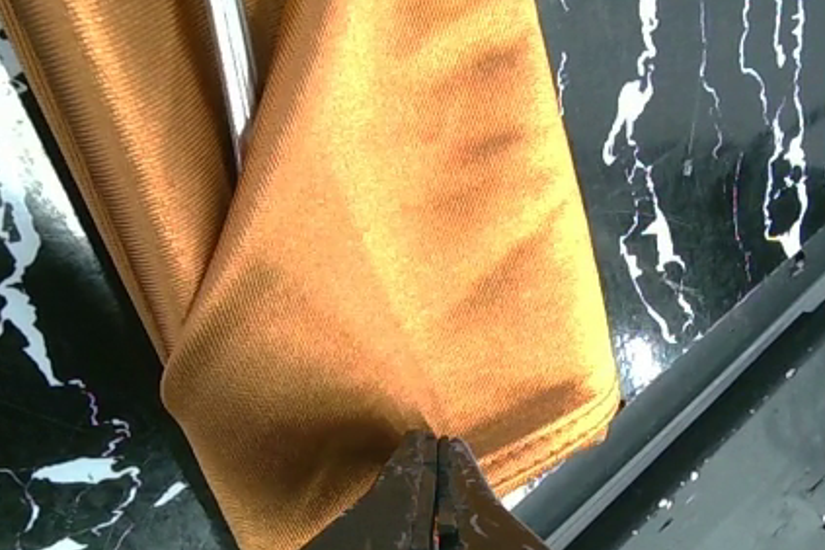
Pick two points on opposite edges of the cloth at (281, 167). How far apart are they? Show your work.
Physical span: about 8.3 cm
Opposite edges: (97, 224), (551, 86)
Span in pixels = sqrt((551 - 97)^2 + (224 - 86)^2) = 475 px
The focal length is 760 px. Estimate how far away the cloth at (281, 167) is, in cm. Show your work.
Depth = focal length * physical span / span in pixels = 760 * 8.3 / 475 = 13.3 cm
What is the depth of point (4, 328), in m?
0.11
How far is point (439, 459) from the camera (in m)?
0.13
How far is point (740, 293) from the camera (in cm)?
23.5
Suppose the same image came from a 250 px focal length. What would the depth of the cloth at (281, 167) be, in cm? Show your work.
Depth = focal length * physical span / span in pixels = 250 * 8.3 / 475 = 4.4 cm
